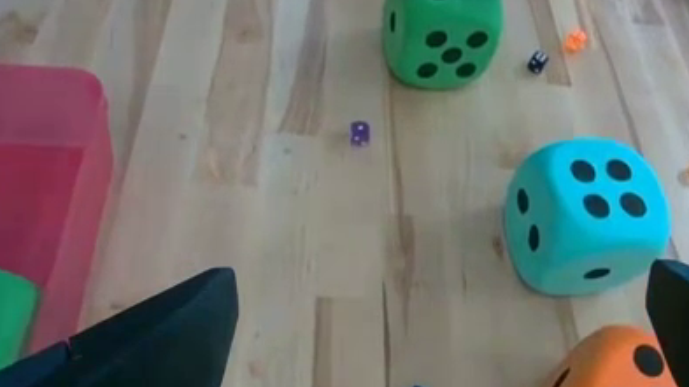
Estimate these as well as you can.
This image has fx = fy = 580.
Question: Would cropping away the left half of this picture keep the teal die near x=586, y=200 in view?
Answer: Yes

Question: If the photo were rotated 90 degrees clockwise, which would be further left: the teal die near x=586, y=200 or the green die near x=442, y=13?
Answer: The teal die

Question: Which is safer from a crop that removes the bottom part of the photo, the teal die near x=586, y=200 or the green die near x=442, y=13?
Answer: The green die

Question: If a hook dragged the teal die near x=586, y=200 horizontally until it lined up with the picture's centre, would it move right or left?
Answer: Left

